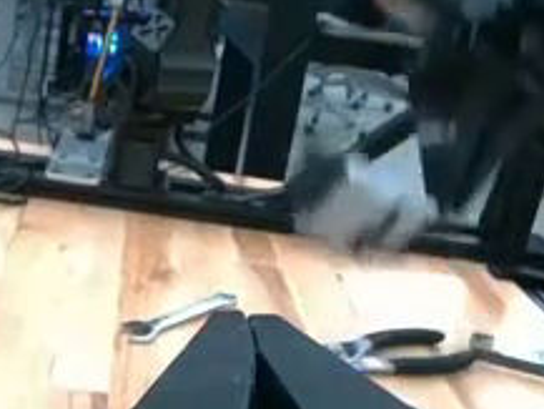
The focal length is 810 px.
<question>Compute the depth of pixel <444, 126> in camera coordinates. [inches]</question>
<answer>16.6 inches</answer>
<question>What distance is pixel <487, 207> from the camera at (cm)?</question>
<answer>85.2 centimetres</answer>
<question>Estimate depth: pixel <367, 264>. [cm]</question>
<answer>76.8 centimetres</answer>
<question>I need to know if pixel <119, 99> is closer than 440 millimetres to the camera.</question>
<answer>no</answer>
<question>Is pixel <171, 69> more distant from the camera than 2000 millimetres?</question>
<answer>no</answer>
